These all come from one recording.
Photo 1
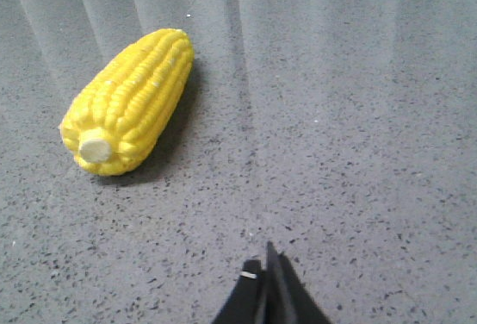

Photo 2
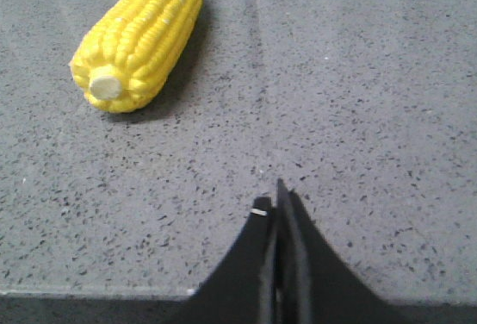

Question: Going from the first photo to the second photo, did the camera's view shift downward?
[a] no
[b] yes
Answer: b

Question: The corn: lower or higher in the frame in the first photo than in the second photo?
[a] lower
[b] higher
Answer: a

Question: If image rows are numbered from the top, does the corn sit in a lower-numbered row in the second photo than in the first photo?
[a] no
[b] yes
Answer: b

